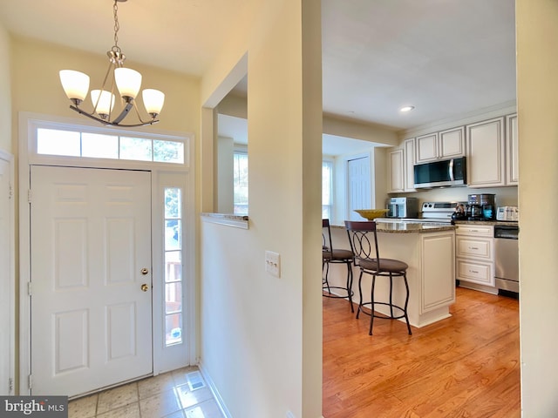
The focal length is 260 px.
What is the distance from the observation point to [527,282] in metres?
0.47

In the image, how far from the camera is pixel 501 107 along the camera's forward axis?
12.1ft

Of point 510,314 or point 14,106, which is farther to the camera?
point 510,314

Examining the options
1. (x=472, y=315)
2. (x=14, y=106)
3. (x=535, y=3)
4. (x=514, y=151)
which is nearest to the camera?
(x=535, y=3)

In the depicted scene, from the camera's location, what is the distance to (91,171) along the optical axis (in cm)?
223

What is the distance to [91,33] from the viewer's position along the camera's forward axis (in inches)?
75.4

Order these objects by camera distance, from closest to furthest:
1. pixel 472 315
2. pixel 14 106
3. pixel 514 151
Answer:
pixel 14 106 → pixel 472 315 → pixel 514 151

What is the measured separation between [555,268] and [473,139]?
14.9ft

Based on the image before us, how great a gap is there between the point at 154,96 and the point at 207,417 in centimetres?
234

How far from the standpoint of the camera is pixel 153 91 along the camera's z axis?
1.60 meters

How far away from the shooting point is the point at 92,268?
2.24 metres

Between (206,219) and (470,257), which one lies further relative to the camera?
(470,257)

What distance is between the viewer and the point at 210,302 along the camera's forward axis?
2.31 meters

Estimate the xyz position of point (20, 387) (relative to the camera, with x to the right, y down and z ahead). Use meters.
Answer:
(-1.99, 1.38, 1.99)

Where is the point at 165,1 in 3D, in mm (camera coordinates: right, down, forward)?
(-712, -1301, 1616)

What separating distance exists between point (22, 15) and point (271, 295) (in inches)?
96.2

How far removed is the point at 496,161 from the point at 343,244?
2638 mm

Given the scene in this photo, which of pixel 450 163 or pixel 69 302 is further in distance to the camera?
pixel 450 163

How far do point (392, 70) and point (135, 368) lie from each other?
3.87 meters

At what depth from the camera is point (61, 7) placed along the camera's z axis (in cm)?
166

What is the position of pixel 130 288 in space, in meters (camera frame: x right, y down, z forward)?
(-1.37, 0.73, 2.38)

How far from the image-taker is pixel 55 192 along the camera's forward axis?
2.12 metres

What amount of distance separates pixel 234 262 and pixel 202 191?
1.08m
